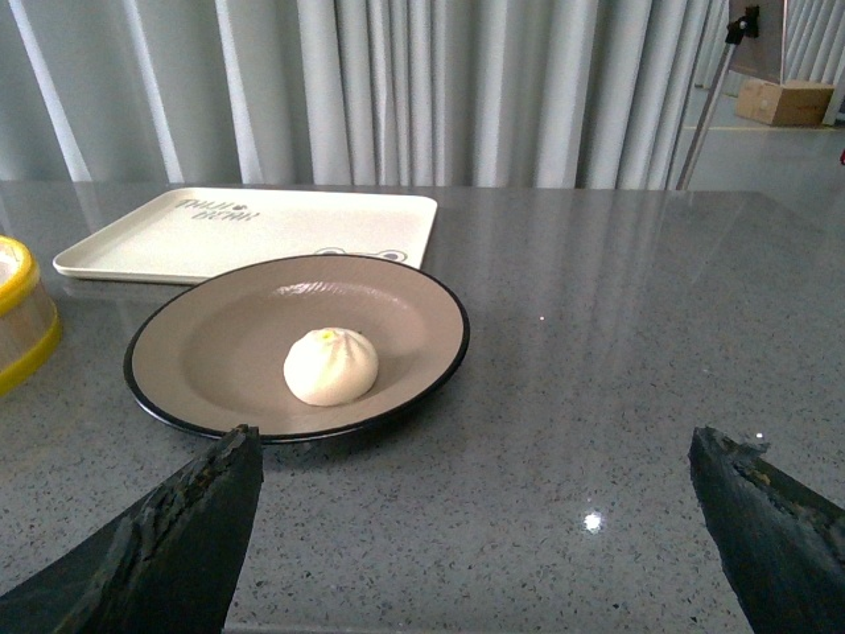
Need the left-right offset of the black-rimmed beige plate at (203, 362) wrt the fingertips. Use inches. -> Left 6.2 inches.
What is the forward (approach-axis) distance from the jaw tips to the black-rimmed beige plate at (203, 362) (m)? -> About 0.220 metres.
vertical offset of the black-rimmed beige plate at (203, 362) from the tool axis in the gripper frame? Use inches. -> Down 5.2 inches.
